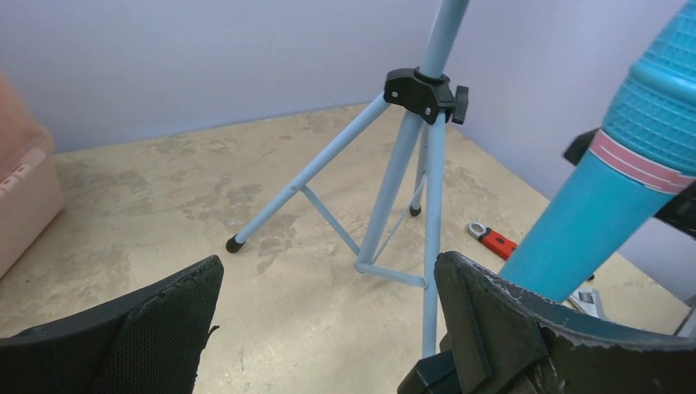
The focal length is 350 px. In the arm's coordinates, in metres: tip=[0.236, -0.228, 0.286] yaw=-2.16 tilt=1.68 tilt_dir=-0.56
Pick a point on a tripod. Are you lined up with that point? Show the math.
Tripod: at (395, 179)
Going straight down, the gripper lands: below the picture
Gap right in the picture ~ 0.067 m
Gap up in the picture ~ 0.184 m
Picture right, in the arm's axes = (cos(yaw), sin(yaw)) = (cos(-2.16), sin(-2.16)) = (-0.556, -0.831)
Picture up, in the arm's axes = (-sin(yaw), cos(yaw)) = (0.831, -0.556)
Move = gap right * picture right + gap up * picture up = 0.067 * (-0.556, -0.831) + 0.184 * (0.831, -0.556) = (0.116, -0.158) m
Target = tip + move = (0.236, -0.228) + (0.116, -0.158) = (0.352, -0.386) m
Length of the move = sqrt(0.116**2 + (-0.158)**2) = 0.196 m
Lined up (within 0.02 m)? 0.196 >= 0.02, so no
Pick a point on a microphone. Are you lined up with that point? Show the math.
Microphone: at (608, 206)
Going straight down, the gripper lands: below the picture
Gap right in the picture ~ 0.104 m
Gap up in the picture ~ 0.008 m
Picture right, in the arm's axes = (cos(yaw), sin(yaw)) = (cos(-2.16), sin(-2.16)) = (-0.556, -0.831)
Picture up, in the arm's axes = (-sin(yaw), cos(yaw)) = (0.831, -0.556)
Move = gap right * picture right + gap up * picture up = 0.104 * (-0.556, -0.831) + 0.008 * (0.831, -0.556) = (-0.051, -0.091) m
Target = tip + move = (0.236, -0.228) + (-0.051, -0.091) = (0.185, -0.319) m
Length of the move = sqrt((-0.051)**2 + (-0.091)**2) = 0.104 m
Lined up (within 0.02 m)? 0.104 >= 0.02, so no
